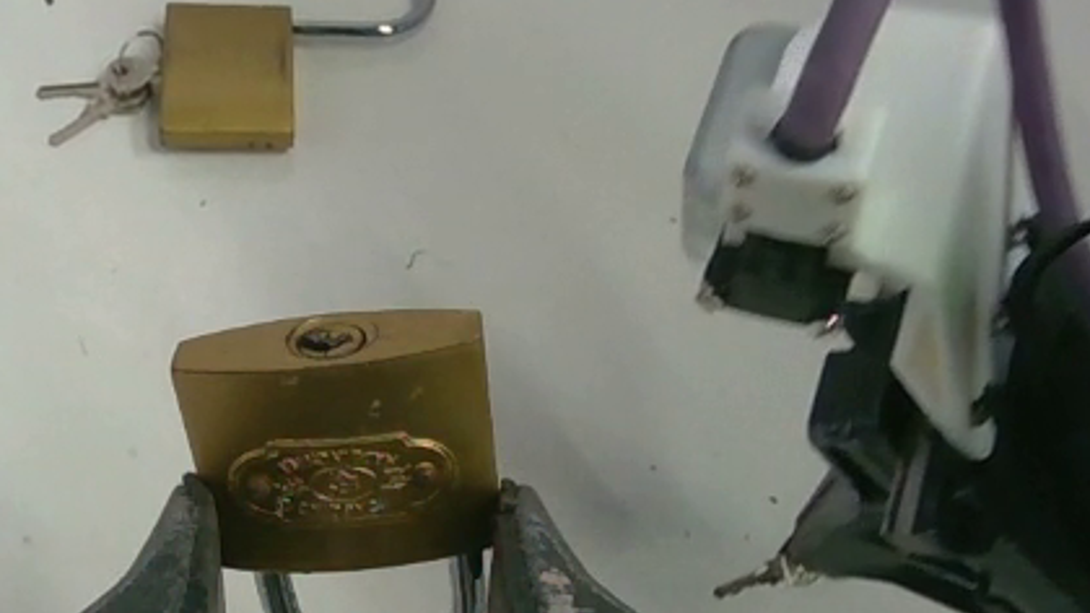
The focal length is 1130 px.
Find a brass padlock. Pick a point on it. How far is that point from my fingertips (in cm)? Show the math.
Where the fingertips would meet: pixel (368, 511), depth ≈ 14.9 cm
Brass padlock: pixel (338, 429), depth ≈ 13.0 cm
Ahead = object depth - fingertip depth = 13.0 - 14.9 = -1.9 cm
Right of the fingertips ≈ -0.3 cm
Down from the fingertips ≈ -1.2 cm
Straight-line distance = √(ahead² + right² + down²) = √((-1.9)² + (-0.3)² + (-1.2)²) = 2.3 cm
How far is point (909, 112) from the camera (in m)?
0.182
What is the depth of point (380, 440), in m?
0.131
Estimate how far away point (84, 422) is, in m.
0.375
